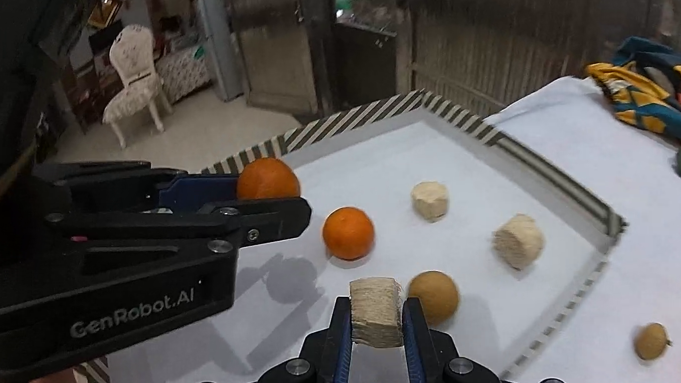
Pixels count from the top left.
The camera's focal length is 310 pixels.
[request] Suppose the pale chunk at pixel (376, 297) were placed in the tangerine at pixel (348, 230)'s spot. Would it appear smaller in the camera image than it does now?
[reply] yes
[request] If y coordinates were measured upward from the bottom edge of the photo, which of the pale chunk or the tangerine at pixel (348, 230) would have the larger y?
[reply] the tangerine
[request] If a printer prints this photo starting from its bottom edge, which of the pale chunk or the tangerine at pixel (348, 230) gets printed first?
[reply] the pale chunk
